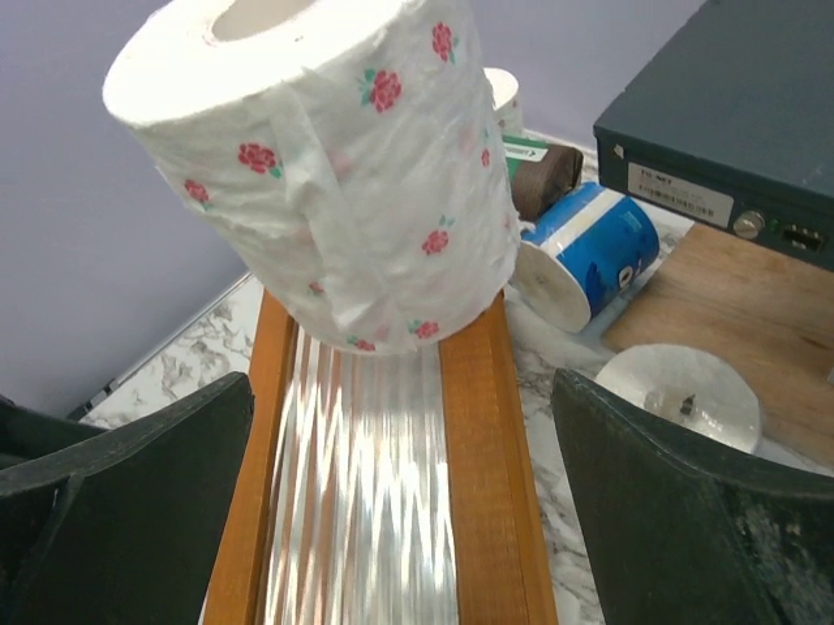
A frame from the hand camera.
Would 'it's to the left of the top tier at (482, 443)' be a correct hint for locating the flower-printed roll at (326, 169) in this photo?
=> yes
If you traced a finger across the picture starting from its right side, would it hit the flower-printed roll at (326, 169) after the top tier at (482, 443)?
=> yes
